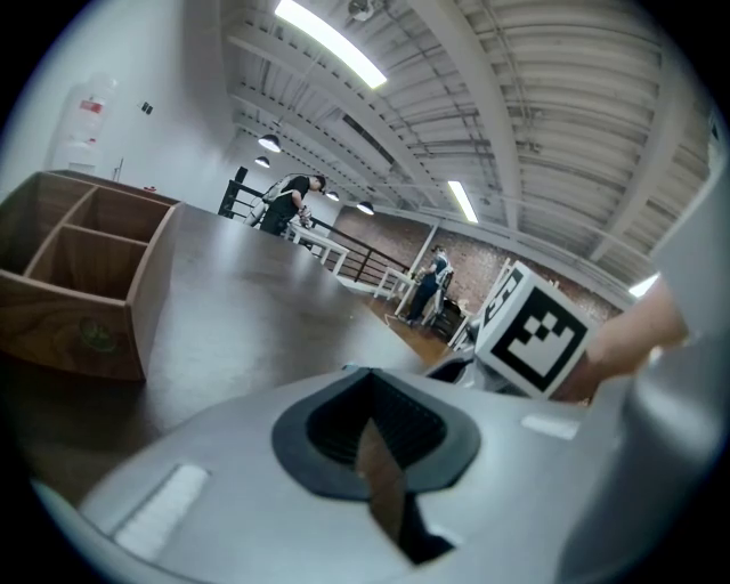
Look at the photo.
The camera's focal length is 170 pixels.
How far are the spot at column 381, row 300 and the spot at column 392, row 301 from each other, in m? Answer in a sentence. Going straight from the spot at column 381, row 300 to the spot at column 392, row 301 covers 0.50 meters.
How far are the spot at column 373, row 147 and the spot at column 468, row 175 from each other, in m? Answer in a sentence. Going straight from the spot at column 373, row 147 to the spot at column 468, row 175 covers 1.83 meters.
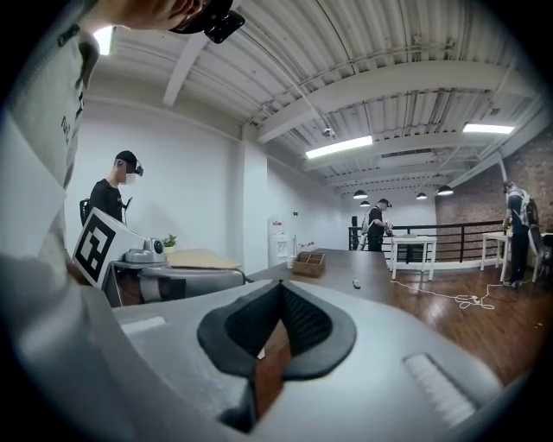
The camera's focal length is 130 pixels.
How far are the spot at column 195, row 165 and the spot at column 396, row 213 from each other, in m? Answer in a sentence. Going straight from the spot at column 195, row 165 to the spot at column 396, row 213 covers 6.68 meters.
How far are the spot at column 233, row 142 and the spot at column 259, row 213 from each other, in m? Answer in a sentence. Going straight from the spot at column 233, row 142 to the spot at column 259, row 213 covers 1.40 meters.
